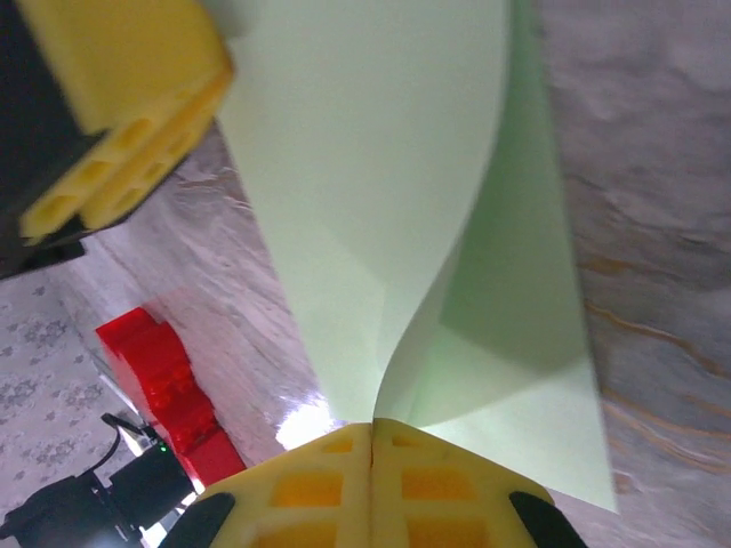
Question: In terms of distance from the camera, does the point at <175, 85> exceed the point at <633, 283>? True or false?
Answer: true

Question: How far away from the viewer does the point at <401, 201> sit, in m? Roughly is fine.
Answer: 0.10

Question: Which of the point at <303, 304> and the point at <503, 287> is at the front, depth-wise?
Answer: point at <503, 287>

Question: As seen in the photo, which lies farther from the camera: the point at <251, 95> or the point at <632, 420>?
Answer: point at <251, 95>

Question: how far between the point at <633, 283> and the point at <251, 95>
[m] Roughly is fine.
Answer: 0.10

